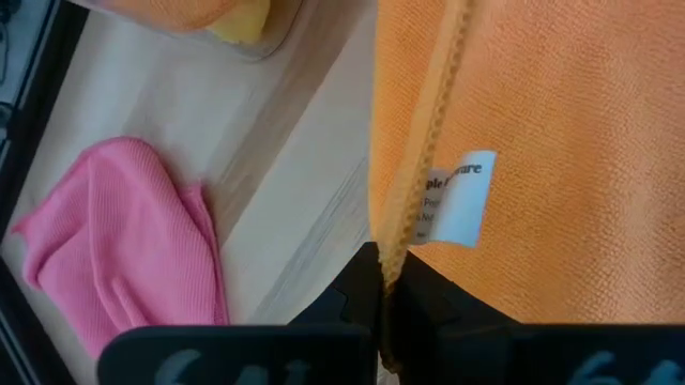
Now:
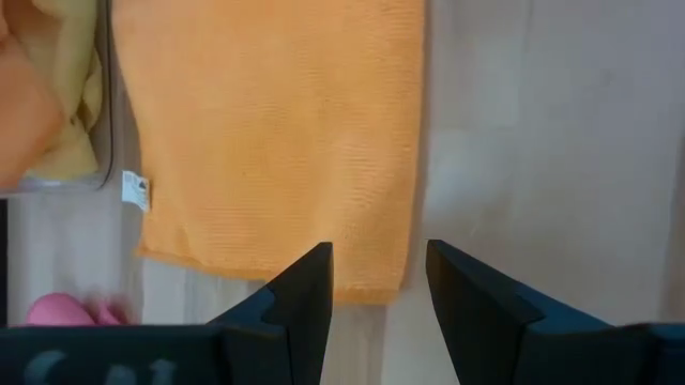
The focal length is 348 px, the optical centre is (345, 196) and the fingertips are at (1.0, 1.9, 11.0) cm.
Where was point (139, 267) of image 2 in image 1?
[258, 173]
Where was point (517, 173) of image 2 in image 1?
out of view
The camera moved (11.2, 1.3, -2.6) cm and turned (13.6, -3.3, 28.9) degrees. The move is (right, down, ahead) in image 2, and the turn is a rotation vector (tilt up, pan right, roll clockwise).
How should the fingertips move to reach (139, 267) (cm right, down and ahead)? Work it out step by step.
Same point in image 1: (258, 173)
Lens distortion: small
With the camera's turn undone = (258, 173) rotated by (-13.6, 3.3, -28.9) degrees = (297, 293)
Disparity in x = 297 − 139 = 158 px
Pixels from centre = 297 − 345 = -48 px
Depth = (focal length × move right − pixels from centre × move ahead) ÷ disparity = (348 × 11.2 − (-48) × (-2.6)) ÷ 158 = (3897.6 − 124.8) ÷ 158 = 3772.8 ÷ 158 = 23.9 cm
Right of the camera ≈ -14.3 cm
Down from the camera ≈ 5.0 cm
Offset = (right, down, depth) − fingertips = (-14.3, 5.0, 23.9) − (1.0, 1.9, 11.0) = (-15.3, 3.1, 12.9) cm
Between the fingers? no
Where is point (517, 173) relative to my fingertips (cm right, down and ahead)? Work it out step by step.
Same point in image 1: out of view, so can't triangulate
Depth by eye ≈ 11.9 cm
Right of the camera = (x − centre x) × depth ÷ focal length = (517 − 345) × 11.9 ÷ 348 = 5.9 cm
Down from the camera = (y − centre y) × depth ÷ focal length = (173 − 196) × 11.9 ÷ 348 = -0.8 cm
Offset = (right, down, depth) − fingertips = (5.9, -0.8, 11.9) − (1.0, 1.9, 11.0) = (4.9, -2.7, 0.9) cm
Between the fingers? no
